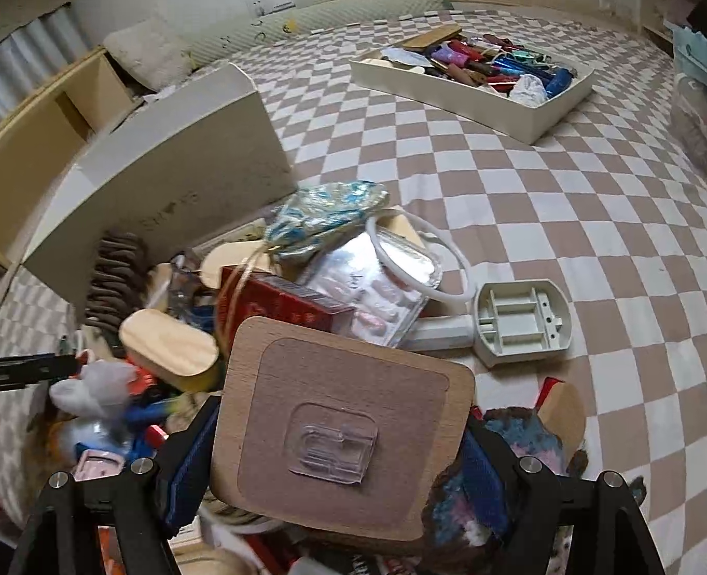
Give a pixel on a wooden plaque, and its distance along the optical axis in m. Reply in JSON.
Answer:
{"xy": [341, 435], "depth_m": 0.082}

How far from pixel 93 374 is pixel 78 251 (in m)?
0.158

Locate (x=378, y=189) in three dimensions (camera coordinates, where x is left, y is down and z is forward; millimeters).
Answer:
(-17, -66, 210)

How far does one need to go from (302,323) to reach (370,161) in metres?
0.220

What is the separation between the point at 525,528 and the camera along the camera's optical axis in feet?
0.154

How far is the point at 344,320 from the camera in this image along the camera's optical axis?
15.3 cm

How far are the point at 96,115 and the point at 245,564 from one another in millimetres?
1336

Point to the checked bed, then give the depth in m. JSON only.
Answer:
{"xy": [567, 207], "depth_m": 0.227}

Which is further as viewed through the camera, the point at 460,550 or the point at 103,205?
the point at 103,205

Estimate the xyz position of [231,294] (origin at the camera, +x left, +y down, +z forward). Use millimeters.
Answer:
(69, 3, 173)

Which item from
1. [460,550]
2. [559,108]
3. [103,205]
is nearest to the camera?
[460,550]

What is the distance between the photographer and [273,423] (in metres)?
0.082

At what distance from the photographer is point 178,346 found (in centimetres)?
19.0

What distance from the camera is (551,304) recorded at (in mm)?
170

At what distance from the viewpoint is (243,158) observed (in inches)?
10.36

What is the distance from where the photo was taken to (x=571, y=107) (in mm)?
310

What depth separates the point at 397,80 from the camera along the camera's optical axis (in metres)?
0.379

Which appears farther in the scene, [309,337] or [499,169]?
[499,169]

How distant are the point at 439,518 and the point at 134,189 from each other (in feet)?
1.025
